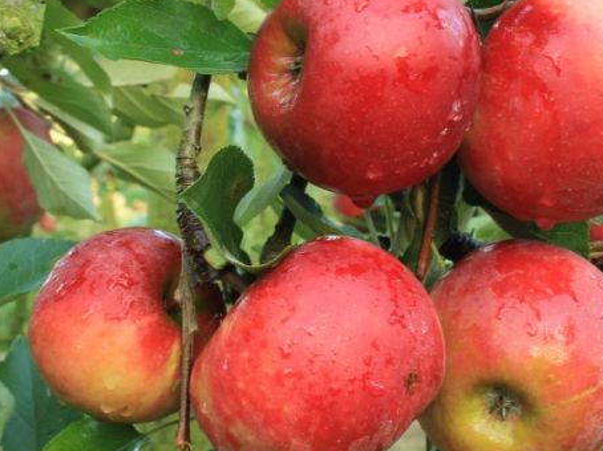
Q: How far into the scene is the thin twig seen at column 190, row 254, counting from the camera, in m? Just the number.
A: 0.525
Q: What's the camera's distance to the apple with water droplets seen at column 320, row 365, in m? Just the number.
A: 0.480
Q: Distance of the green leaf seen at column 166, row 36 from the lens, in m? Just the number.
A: 0.533
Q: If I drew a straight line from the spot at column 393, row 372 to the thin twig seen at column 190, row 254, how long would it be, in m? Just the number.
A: 0.083
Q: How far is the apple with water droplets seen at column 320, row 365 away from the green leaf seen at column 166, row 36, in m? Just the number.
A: 0.128
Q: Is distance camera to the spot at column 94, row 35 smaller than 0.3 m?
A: No.
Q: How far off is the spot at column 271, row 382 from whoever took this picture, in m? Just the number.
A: 0.482
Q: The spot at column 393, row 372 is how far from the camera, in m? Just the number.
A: 0.486
